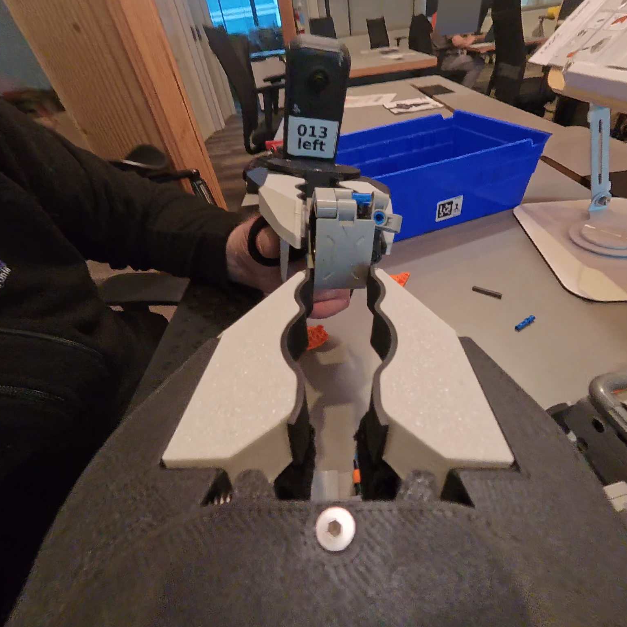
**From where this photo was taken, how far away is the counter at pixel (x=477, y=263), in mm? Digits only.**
389

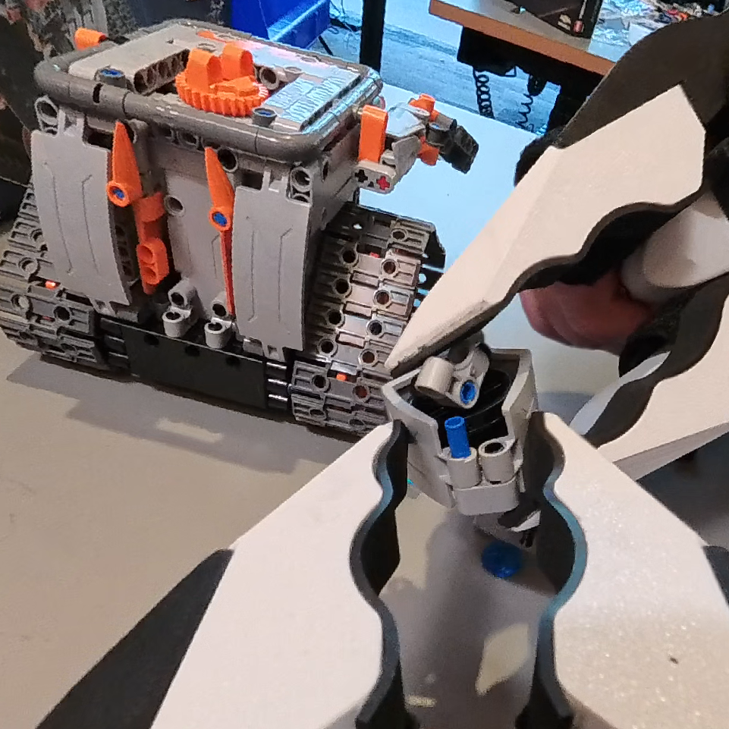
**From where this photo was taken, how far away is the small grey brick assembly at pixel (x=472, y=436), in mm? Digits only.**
135

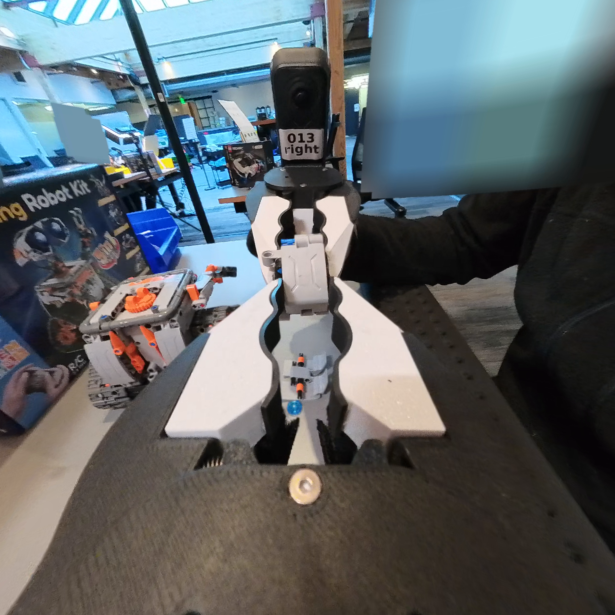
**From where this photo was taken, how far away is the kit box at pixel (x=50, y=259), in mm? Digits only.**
319

